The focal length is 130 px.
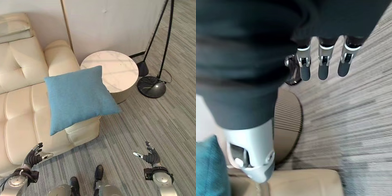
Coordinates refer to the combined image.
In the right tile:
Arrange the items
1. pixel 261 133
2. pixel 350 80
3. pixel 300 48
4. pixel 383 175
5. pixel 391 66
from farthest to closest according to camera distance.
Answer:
1. pixel 350 80
2. pixel 391 66
3. pixel 383 175
4. pixel 300 48
5. pixel 261 133

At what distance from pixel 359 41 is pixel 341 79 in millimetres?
714

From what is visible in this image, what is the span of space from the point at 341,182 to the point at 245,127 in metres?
0.682

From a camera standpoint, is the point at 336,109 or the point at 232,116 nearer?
the point at 232,116

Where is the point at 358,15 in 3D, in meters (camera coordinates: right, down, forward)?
(0.030, -0.039, 0.062)

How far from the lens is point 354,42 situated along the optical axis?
0.382 ft

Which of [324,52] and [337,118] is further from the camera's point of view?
[337,118]

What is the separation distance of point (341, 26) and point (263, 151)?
0.261ft

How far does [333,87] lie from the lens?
2.629 ft

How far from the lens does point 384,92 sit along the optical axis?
59.6 centimetres

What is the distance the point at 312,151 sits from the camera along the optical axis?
761mm

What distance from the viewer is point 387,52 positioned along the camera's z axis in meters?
0.642

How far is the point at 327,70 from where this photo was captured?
172mm

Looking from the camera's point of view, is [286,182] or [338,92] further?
[338,92]

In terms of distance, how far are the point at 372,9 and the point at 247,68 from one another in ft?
0.198

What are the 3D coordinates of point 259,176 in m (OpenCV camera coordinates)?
(-0.024, 0.055, 0.089)

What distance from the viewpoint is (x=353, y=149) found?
61.5 centimetres

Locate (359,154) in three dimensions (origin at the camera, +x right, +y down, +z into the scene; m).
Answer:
(0.310, 0.269, 0.587)

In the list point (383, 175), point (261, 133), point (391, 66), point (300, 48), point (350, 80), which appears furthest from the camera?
point (350, 80)

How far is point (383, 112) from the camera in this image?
575mm

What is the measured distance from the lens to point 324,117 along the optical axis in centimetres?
77.9

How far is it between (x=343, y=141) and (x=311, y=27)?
69.4 cm

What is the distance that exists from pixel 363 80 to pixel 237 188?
703 mm
